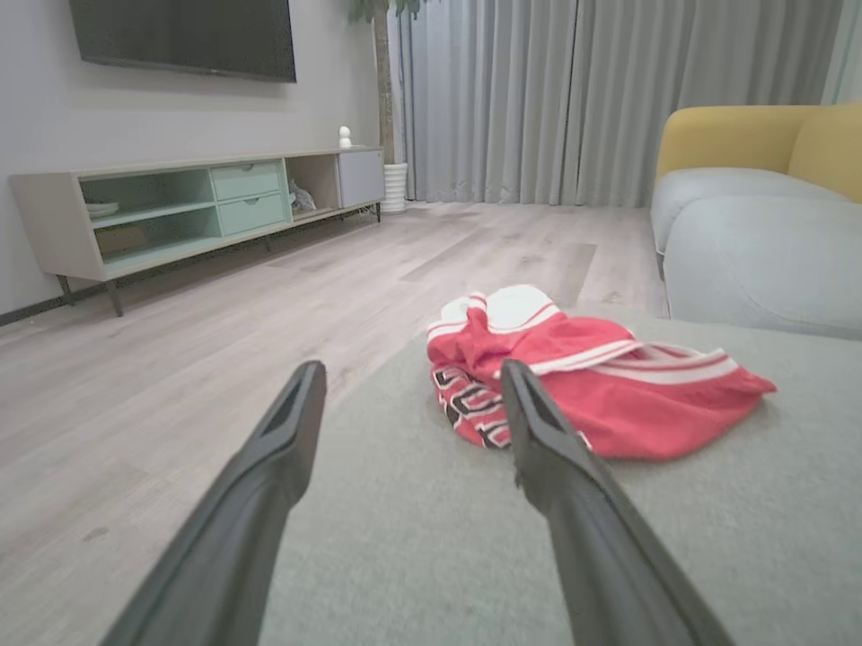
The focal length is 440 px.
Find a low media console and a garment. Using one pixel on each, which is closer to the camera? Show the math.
Low media console: pixel (202, 205), depth ≈ 187.4 cm
Garment: pixel (649, 397), depth ≈ 26.8 cm
Compare the depths: 26.8 < 187.4
Closer to the camera: garment
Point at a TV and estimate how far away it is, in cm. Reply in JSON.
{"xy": [206, 37], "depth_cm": 199.1}
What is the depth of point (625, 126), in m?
3.201
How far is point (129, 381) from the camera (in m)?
1.167
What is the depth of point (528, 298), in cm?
39.0
